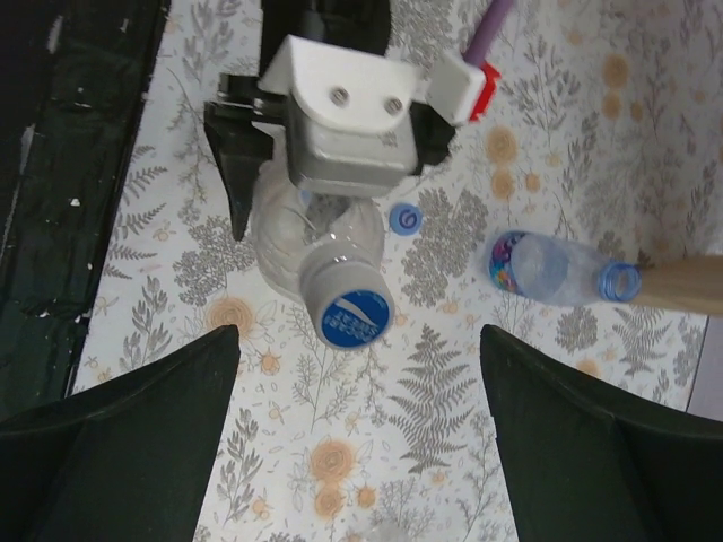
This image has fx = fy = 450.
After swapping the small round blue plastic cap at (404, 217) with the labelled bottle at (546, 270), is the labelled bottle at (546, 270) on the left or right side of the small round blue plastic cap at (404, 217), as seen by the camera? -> left
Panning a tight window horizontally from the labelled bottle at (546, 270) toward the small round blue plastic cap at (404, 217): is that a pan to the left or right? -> left
